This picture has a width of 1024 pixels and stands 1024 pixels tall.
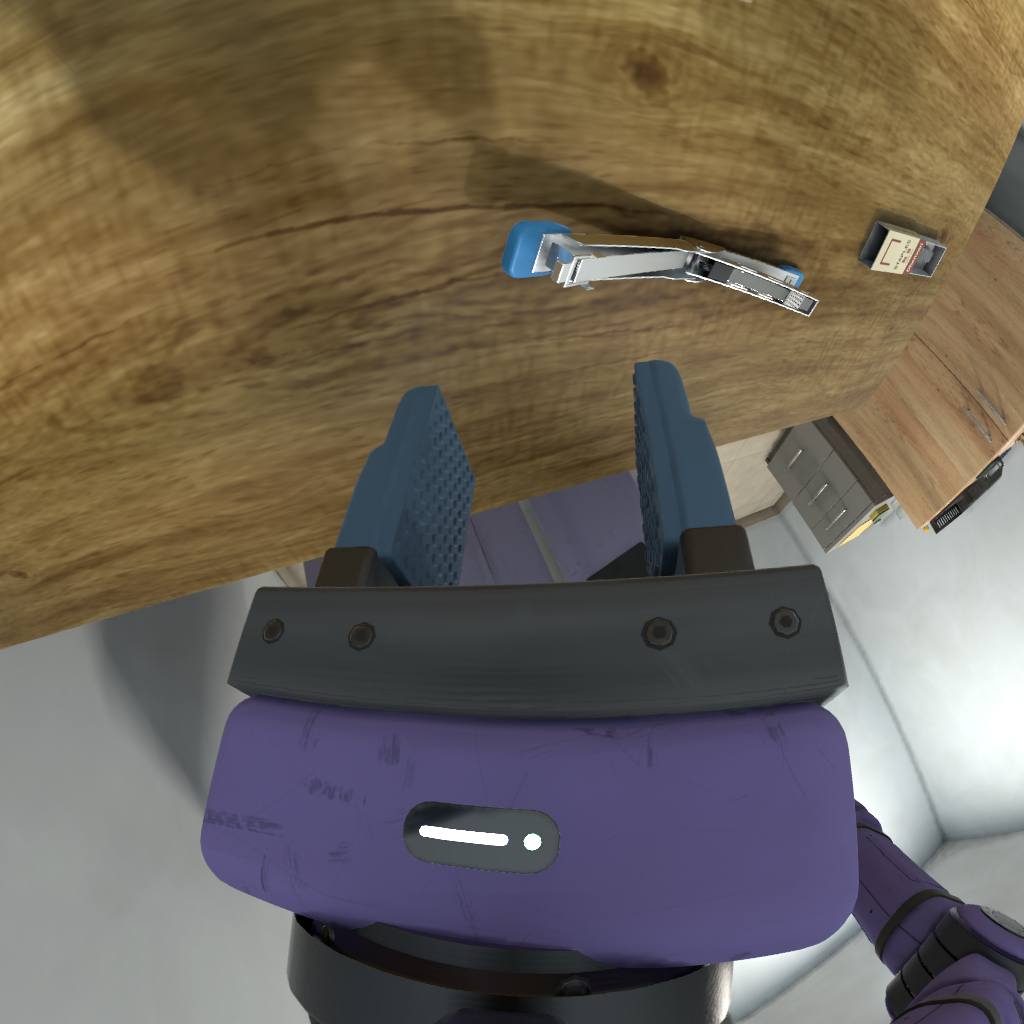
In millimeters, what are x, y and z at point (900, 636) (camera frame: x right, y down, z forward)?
(2255, 723, 2129)

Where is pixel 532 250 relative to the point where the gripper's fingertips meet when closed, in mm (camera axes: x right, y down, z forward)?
(-3, -60, 9)

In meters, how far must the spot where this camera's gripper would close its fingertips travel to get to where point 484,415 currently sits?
0.115

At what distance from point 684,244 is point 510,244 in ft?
0.286

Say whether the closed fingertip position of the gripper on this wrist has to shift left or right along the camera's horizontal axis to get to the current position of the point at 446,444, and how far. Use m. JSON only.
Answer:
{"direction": "left", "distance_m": 0.026}

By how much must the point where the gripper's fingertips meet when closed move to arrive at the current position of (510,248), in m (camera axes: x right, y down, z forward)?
(-0.009, -0.059, 0.006)

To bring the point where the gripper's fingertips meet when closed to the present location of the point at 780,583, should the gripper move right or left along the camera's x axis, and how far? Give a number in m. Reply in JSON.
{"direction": "right", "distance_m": 0.029}

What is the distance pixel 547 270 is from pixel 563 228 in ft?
0.052

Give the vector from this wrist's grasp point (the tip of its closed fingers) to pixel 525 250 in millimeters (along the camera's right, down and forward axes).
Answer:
(-5, -59, 8)

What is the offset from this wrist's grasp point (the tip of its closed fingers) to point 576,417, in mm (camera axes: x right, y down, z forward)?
(27, -30, 138)

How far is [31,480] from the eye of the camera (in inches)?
5.75

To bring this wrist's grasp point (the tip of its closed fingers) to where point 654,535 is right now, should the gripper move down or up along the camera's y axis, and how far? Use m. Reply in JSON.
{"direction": "down", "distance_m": 0.027}

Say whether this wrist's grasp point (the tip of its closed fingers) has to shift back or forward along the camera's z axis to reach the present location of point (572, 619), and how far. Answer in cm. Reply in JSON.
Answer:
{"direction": "back", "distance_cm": 6.4}

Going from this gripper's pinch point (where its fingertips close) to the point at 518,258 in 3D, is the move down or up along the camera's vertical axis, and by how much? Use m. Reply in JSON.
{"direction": "up", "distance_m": 0.056}

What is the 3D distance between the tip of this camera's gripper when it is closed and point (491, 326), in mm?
88

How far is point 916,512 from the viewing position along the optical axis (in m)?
1.553

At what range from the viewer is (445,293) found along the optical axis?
17.4 centimetres

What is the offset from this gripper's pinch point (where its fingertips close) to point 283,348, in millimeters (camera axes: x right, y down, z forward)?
(-96, -40, 36)

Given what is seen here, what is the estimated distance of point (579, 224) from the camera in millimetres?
166
